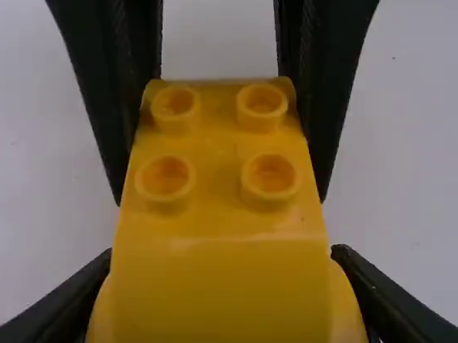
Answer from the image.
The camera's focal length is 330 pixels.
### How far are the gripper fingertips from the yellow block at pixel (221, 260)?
approx. 4.9 centimeters

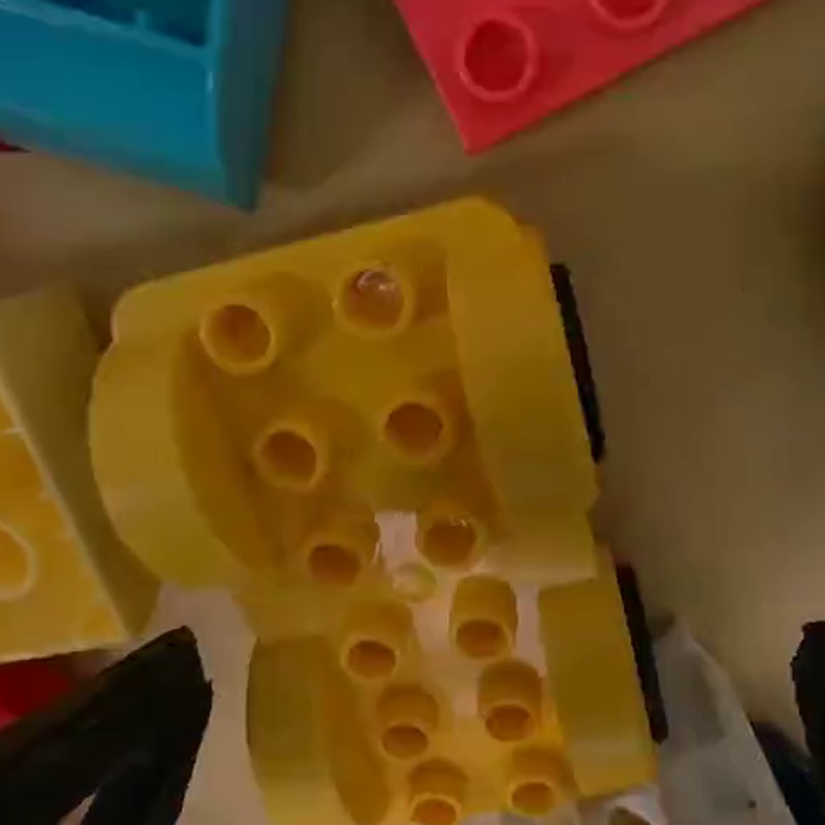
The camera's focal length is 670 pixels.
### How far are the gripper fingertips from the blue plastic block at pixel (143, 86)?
approx. 8.4 centimeters

